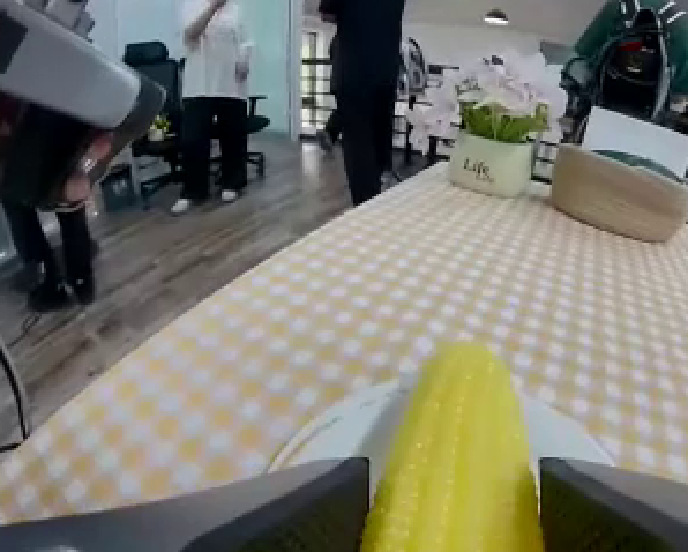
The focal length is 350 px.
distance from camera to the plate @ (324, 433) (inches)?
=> 6.3 inches.
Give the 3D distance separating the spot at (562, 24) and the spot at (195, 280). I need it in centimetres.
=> 479.4 centimetres.
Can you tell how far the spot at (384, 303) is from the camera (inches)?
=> 9.7 inches.
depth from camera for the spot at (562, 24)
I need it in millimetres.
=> 3200 millimetres.
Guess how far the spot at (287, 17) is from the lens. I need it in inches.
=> 135.8 inches.
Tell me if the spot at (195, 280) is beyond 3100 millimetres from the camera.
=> Nope.
